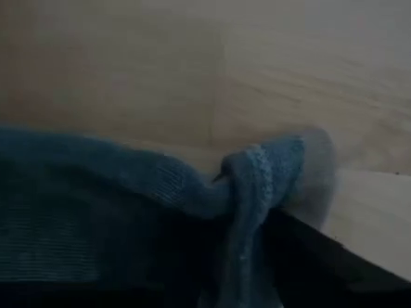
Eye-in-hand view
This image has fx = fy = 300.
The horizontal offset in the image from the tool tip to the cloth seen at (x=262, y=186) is 0.5 cm right.
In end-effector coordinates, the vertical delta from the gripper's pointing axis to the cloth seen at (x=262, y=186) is 2.2 cm up.
